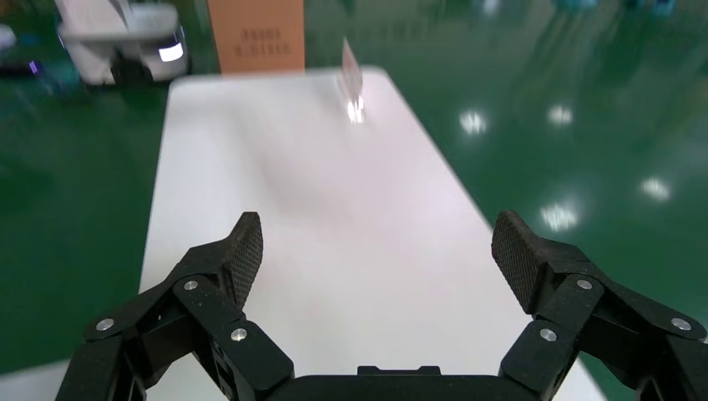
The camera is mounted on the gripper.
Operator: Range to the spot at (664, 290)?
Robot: 1.35 meters
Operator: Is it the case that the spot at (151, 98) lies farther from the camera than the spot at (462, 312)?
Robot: yes
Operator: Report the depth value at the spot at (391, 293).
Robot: 0.54 meters
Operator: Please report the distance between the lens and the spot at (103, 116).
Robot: 1.74 meters
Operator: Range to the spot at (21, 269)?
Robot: 1.20 meters
